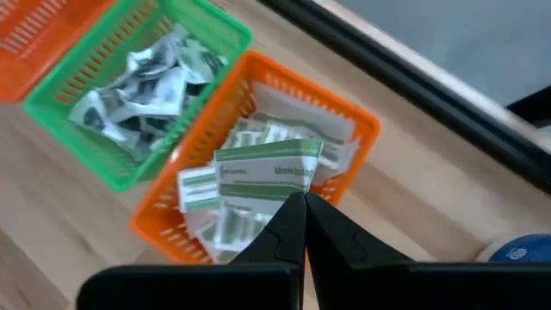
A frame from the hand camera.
The point at x=318, y=99 lies at roughly 20.1 centimeters from the camera.
Measured from the camera, the farther of the point at x=166, y=136 and the point at x=87, y=236 is the point at x=87, y=236.
The vector from the green basket at x=225, y=32 to the orange basket at x=366, y=129 has a length of 13.4 centimeters.
Of the green basket at x=225, y=32 and the orange basket at x=366, y=129, the one sitting further away is the green basket.
